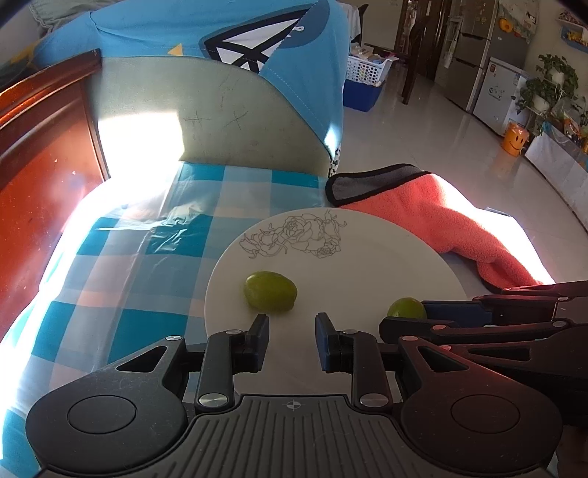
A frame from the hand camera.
Could you tell me the width of the green fruit at column 268, row 291? Answer in a sentence.
The width across the green fruit at column 268, row 291 works out to 0.036m.
What's the z-distance of the pink towel from the camera? Answer in a sentence.
The pink towel has a depth from the camera of 0.278m.
